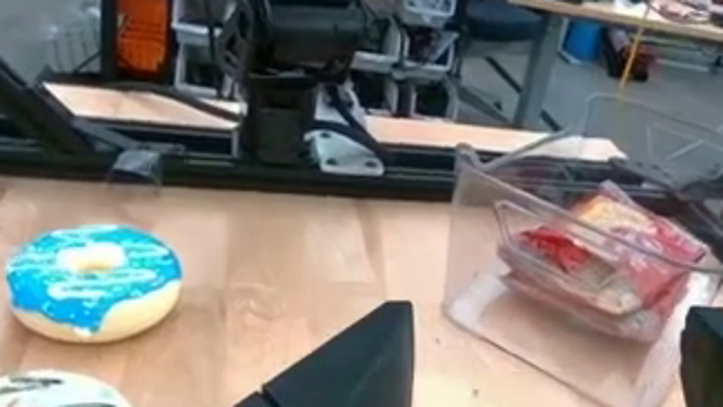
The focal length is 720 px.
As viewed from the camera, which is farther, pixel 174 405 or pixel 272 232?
pixel 272 232

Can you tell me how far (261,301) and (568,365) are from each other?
189 mm

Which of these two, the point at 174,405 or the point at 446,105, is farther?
the point at 446,105

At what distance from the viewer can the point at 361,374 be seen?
3.10 inches

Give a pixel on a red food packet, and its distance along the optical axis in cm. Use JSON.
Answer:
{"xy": [606, 254], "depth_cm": 37.9}

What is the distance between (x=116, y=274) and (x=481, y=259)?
208 millimetres

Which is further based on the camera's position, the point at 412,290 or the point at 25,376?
the point at 412,290

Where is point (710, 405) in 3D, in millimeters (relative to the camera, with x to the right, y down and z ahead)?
(45, 26, 86)

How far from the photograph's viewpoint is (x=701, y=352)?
0.089 m

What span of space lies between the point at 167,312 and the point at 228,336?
40 millimetres

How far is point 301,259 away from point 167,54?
213.4 centimetres

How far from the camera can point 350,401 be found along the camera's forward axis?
7.2 centimetres

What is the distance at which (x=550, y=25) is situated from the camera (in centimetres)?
251.6

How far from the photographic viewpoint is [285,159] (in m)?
0.575

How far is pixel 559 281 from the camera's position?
417 millimetres

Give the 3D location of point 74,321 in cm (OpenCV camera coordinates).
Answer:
(-14.0, 5.9, 37.9)

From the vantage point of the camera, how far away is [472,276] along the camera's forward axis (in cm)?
45.0

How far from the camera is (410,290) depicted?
474mm
